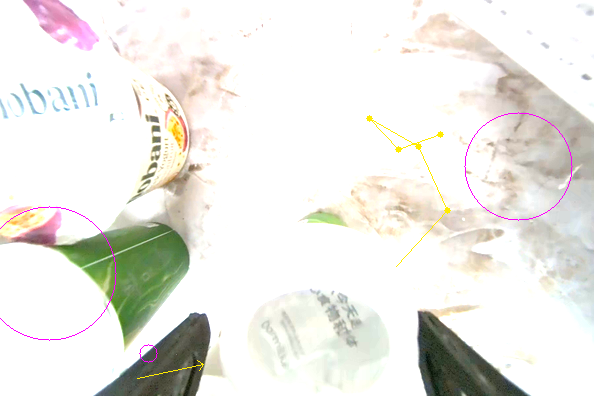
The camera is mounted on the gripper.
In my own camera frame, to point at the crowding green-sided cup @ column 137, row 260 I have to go up.
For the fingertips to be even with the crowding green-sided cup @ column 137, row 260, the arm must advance 24mm.
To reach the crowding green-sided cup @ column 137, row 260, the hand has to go left.
